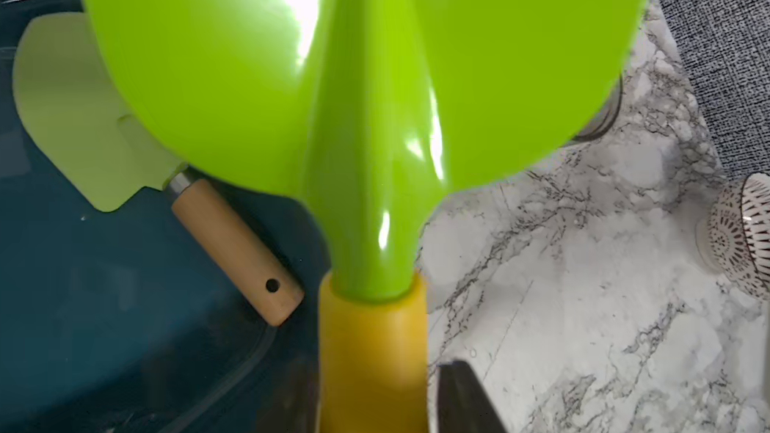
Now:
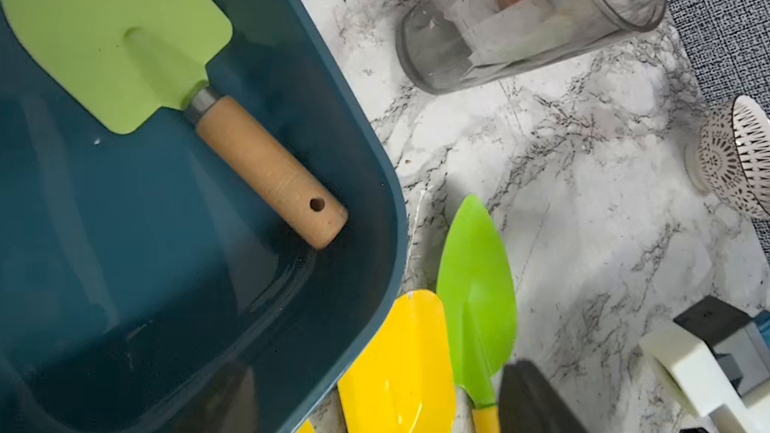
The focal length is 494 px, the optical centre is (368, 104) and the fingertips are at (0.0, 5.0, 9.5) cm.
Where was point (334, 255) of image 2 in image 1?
[290, 333]
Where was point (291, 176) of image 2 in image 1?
[251, 257]
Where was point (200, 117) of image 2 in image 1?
[176, 198]
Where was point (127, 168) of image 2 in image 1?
[108, 243]
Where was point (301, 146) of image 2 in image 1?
[265, 229]
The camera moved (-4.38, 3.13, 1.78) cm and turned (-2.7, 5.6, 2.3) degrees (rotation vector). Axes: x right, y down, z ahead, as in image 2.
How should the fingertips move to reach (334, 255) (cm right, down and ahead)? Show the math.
Match in image 1: (290, 333)
Lens distortion: small
Without the rotation = (290, 333) rotated by (2.7, -5.6, -2.3) degrees = (251, 313)
Parallax in x = 251 - 334 = -83 px
Pixels from centre = 251 - 368 = -117 px
Depth = (focal length · move right - pixels from centre · move ahead) / parallax = (494 · (-4.38) - (-117) · 1.78) / (-83) = (-2163.72 - (-208.26)) / (-83) = -1955.46 / (-83) = 23.6 cm
Right of the camera ≈ -1.6 cm
Down from the camera ≈ 6.7 cm
Offset = (right, down, depth) - fingertips = (-1.6, 6.7, 23.6) - (0.0, 5.0, 9.5) = (-1.6, 1.7, 14.1) cm
Is that point where the fingertips would close? no
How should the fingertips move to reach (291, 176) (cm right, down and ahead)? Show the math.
Match in image 1: (251, 257)
Lens distortion: small
Without the rotation = (251, 257) rotated by (2.7, -5.6, -2.3) degrees = (207, 241)
Parallax in x = 207 - 291 = -84 px
Pixels from centre = 207 - 368 = -161 px
Depth = (focal length · move right - pixels from centre · move ahead) / parallax = (494 · (-4.38) - (-161) · 1.78) / (-84) = (-2163.72 - (-286.58)) / (-84) = -1877.14 / (-84) = 22.3 cm
Right of the camera ≈ -3.5 cm
Down from the camera ≈ 3.1 cm
Offset = (right, down, depth) - fingertips = (-3.5, 3.1, 22.3) - (0.0, 5.0, 9.5) = (-3.5, -1.9, 12.8) cm
Is that point where the fingertips would close? no
